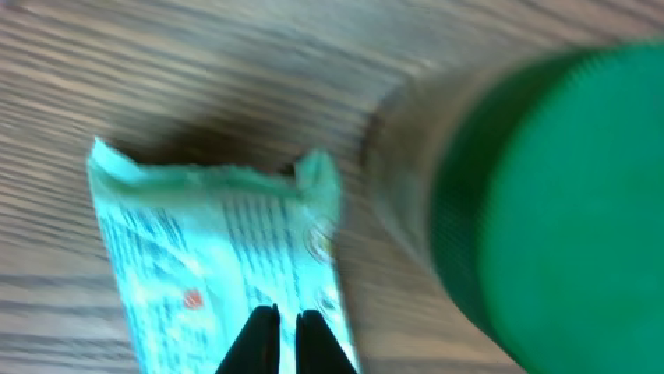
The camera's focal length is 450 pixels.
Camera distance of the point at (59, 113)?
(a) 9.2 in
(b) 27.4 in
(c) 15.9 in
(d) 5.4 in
d
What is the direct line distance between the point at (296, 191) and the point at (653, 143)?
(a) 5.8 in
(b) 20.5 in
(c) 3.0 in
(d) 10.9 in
c
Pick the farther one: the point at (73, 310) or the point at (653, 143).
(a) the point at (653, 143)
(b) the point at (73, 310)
b
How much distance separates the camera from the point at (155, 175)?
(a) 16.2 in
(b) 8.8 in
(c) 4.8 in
c
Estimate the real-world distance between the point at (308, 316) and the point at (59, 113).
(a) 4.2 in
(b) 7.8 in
a
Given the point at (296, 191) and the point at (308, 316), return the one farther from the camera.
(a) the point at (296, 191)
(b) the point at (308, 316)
a
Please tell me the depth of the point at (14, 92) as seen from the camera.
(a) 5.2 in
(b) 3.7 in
a
